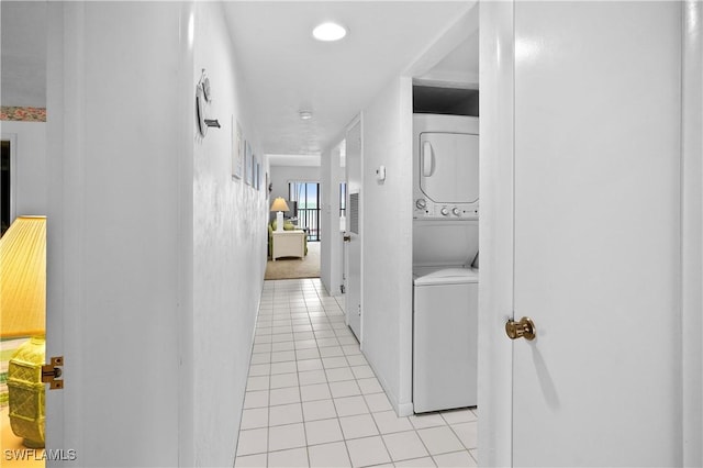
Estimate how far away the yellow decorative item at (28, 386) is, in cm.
91.9
